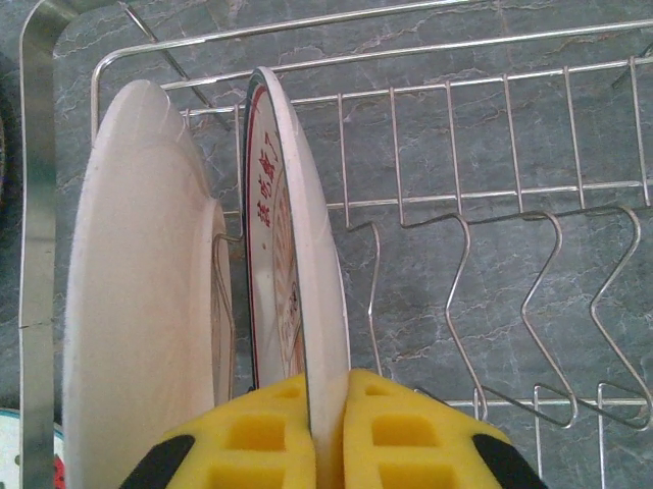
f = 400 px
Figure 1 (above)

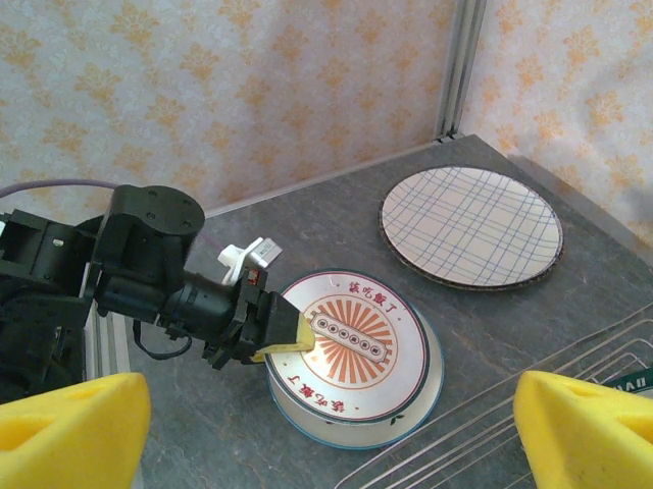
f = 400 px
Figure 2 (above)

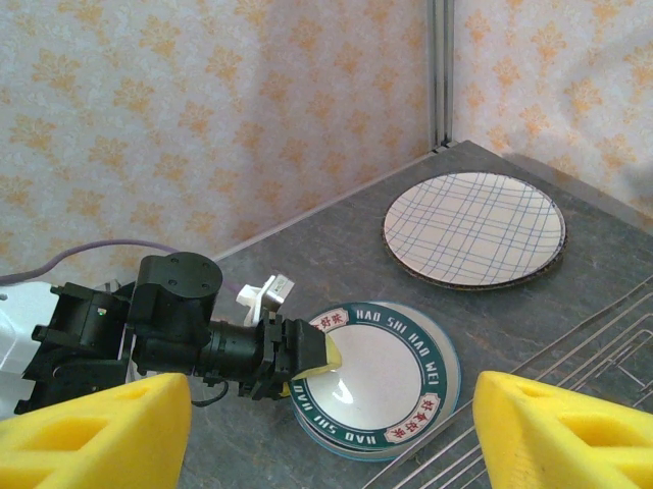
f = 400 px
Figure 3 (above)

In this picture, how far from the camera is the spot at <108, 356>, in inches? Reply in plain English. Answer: About 13 inches from the camera.
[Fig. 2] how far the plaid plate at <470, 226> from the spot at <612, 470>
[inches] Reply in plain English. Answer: ~22 inches
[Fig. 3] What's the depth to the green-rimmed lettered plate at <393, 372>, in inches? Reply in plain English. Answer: It's 18 inches away.
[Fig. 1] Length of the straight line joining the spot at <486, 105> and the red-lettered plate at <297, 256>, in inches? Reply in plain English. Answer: Close to 8 inches.
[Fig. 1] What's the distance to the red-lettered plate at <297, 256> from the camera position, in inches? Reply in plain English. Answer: Roughly 3 inches from the viewpoint.
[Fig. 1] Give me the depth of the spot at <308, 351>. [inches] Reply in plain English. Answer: The spot at <308, 351> sits about 3 inches away.
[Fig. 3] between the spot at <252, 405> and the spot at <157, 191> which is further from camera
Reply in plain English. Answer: The spot at <157, 191> is deeper.
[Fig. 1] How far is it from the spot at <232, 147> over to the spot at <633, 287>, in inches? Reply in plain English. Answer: roughly 10 inches
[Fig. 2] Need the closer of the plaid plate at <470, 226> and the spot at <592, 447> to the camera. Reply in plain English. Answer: The spot at <592, 447> is in front.
